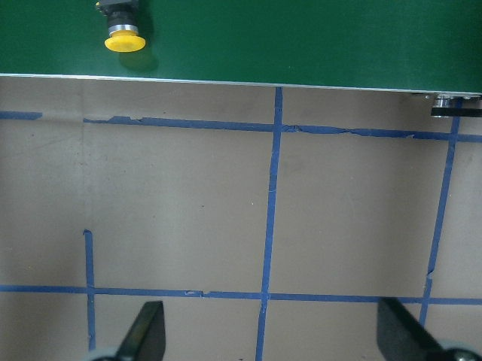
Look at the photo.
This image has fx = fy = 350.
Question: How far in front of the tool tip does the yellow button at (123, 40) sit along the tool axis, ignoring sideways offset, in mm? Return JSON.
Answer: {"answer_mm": 203}

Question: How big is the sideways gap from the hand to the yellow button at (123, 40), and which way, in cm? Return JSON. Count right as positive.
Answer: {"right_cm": -13}

